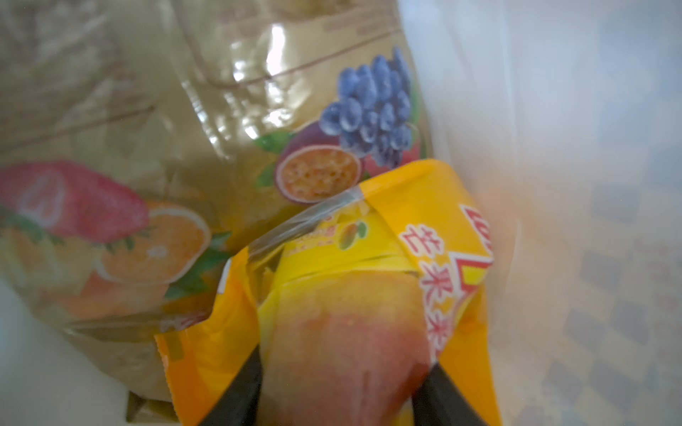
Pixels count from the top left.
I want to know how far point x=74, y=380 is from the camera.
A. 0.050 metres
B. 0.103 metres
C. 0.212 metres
B. 0.103 metres
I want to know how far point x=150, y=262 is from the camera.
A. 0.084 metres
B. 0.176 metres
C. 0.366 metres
A. 0.084 metres
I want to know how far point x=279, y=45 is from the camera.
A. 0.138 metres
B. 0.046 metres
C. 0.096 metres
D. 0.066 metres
D. 0.066 metres
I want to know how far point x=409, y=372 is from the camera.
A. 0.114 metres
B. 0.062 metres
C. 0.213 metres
B. 0.062 metres
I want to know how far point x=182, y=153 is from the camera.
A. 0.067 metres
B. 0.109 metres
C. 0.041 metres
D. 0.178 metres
A. 0.067 metres
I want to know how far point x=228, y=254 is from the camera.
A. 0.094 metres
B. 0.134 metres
A. 0.094 metres
